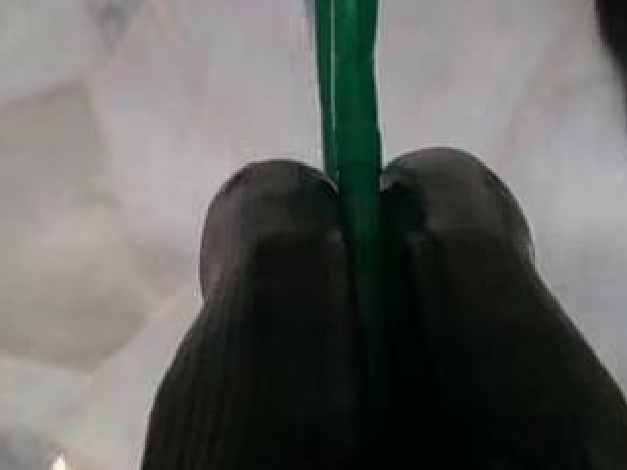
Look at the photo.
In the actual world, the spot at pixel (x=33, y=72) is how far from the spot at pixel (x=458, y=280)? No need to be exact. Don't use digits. Sixty-five centimetres
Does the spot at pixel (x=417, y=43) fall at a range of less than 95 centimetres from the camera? Yes
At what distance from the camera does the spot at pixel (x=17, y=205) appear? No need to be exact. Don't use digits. Seventy centimetres
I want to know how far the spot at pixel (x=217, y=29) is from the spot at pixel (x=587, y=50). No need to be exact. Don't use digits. Twenty-seven centimetres
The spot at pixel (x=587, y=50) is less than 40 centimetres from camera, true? No
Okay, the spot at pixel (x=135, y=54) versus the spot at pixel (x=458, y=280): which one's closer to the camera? The spot at pixel (x=458, y=280)
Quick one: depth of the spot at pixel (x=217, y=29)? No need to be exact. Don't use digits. Sixty-two centimetres
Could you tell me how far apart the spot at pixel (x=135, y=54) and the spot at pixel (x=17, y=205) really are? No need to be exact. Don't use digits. Seventeen centimetres
